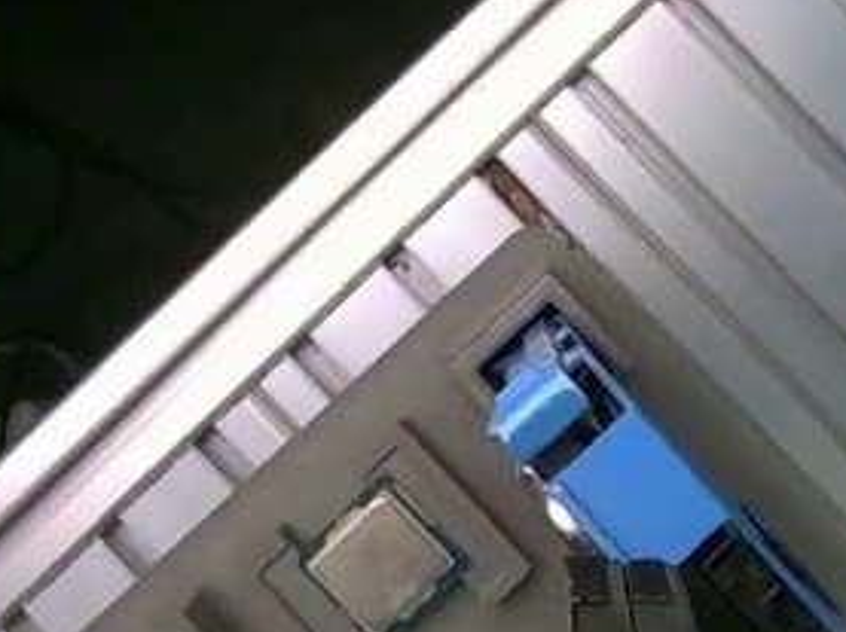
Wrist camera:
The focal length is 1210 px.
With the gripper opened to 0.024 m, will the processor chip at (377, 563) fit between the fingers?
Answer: no
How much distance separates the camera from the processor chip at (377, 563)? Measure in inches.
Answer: 13.6
